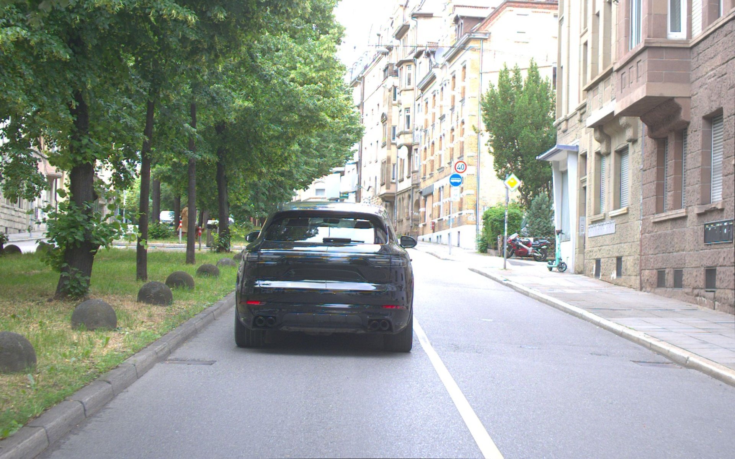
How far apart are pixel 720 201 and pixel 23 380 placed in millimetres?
16664

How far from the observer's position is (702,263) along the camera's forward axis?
2464 centimetres

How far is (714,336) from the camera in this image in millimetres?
17892

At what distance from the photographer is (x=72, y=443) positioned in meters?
8.63

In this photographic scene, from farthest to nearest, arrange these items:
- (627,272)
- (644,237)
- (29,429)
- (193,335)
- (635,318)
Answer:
(627,272), (644,237), (635,318), (193,335), (29,429)

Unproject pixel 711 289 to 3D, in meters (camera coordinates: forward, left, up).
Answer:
(23.93, -6.32, -1.17)

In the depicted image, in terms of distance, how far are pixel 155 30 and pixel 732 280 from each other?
10.9 m

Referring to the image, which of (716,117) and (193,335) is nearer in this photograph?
(193,335)

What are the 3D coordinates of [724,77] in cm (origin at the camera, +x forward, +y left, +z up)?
(2343, -642, 263)

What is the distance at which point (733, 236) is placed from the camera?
75.2 ft

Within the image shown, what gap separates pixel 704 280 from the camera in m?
24.4

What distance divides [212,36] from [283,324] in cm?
469

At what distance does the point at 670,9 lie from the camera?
25.0 metres

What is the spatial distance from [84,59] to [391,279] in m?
5.42

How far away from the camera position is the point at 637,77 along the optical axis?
27.1 m

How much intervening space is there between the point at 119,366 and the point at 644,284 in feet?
66.2

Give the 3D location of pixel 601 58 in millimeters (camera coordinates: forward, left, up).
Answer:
(32878, -5934, 4149)

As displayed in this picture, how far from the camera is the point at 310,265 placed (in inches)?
528

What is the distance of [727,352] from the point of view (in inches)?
623

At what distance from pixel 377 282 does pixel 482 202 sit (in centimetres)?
5944

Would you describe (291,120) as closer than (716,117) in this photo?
No

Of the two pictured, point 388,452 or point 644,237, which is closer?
point 388,452

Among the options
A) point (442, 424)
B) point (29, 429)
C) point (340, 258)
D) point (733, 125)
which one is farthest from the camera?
point (733, 125)
